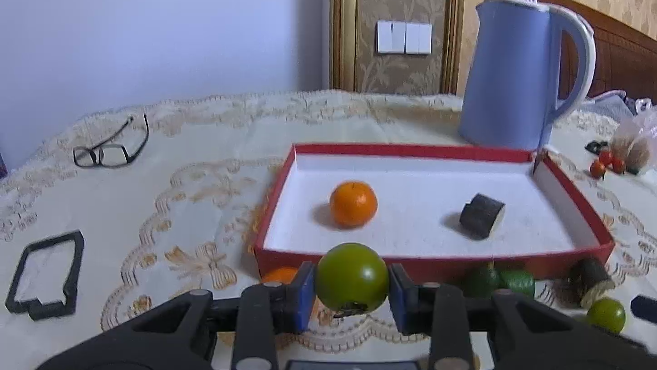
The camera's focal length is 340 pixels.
* **closer to viewer the orange near column 354, row 204 vs the green fruit near column 351, row 276:** the green fruit
* **the orange near column 354, row 204 width across:** 4.3 cm
